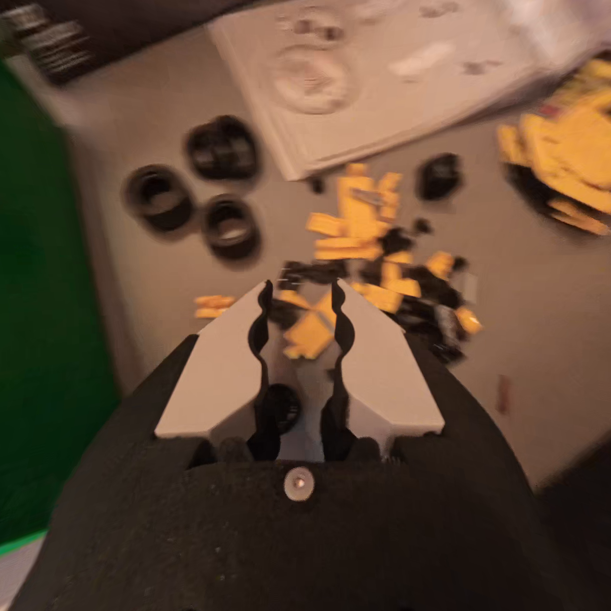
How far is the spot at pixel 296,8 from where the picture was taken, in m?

Looks like 0.256 m.

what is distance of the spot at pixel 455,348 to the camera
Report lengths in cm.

Approximately 18.4 cm.

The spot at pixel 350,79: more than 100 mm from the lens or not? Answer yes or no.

Yes.

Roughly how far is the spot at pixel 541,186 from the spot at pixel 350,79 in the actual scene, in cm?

Approximately 19.4 cm.

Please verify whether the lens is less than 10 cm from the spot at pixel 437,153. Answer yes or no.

No.

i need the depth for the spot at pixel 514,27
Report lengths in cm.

About 25.1 cm.

